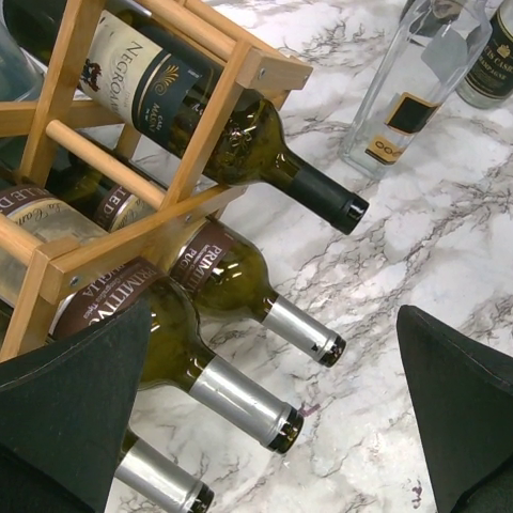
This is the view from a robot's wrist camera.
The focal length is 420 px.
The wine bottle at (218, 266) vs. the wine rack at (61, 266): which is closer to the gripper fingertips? The wine rack
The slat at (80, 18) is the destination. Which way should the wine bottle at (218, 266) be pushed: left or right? Left
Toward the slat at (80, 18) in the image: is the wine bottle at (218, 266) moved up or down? Up
